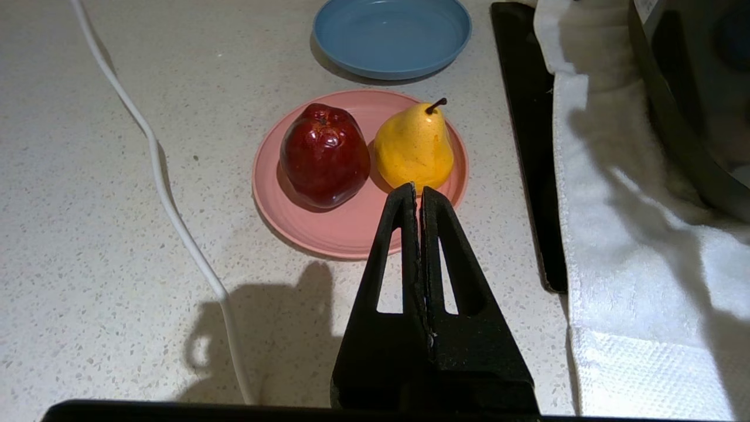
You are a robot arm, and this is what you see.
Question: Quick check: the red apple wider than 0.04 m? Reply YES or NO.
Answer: YES

